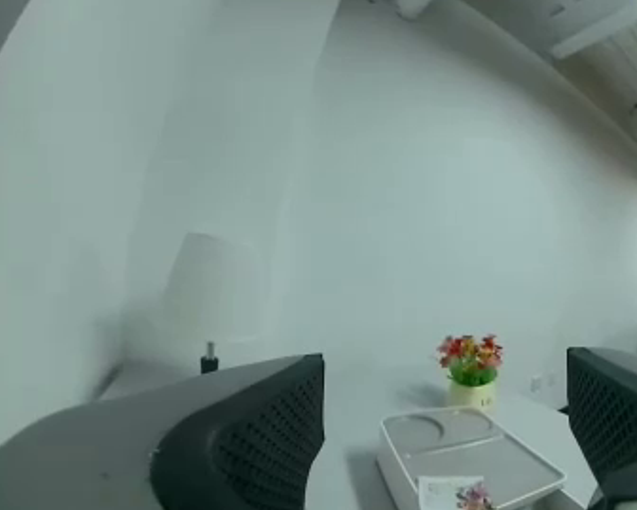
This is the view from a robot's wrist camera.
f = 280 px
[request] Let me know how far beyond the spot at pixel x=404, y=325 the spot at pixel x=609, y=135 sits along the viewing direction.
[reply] Approximately 0.280 meters.
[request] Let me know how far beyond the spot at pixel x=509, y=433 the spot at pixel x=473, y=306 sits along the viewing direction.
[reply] Approximately 0.883 meters.
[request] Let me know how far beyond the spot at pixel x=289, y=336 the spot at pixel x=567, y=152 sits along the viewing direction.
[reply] Approximately 0.249 meters.
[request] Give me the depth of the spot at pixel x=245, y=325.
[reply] Roughly 0.525 meters from the viewpoint.
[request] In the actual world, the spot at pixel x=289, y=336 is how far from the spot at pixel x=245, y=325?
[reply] I'd say 0.618 meters.
